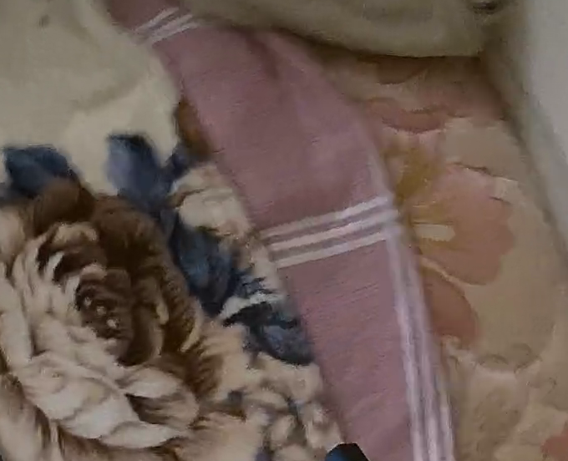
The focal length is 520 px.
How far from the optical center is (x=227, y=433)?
0.897ft

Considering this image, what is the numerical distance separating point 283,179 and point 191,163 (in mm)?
55

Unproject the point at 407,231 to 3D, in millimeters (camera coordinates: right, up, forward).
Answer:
(76, 1, 310)

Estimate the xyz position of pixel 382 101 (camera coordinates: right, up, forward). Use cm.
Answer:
(6.6, 8.3, 32.2)

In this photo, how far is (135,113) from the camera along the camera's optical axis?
30.6 cm

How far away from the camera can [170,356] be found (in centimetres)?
28.1

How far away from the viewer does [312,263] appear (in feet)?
0.97

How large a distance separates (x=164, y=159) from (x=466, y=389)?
23.4 cm

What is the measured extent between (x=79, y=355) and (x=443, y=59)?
30.2 cm

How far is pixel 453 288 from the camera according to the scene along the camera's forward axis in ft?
1.02

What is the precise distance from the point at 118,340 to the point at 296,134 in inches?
6.39

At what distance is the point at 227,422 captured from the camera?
0.901 feet

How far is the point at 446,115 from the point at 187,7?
0.18 meters

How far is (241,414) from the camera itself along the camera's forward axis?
276 millimetres

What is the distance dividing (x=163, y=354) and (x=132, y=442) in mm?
56

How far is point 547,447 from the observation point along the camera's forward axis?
0.30 m

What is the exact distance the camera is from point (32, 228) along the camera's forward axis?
295 mm

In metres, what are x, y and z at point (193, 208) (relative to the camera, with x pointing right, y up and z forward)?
(-0.052, 0.013, 0.294)
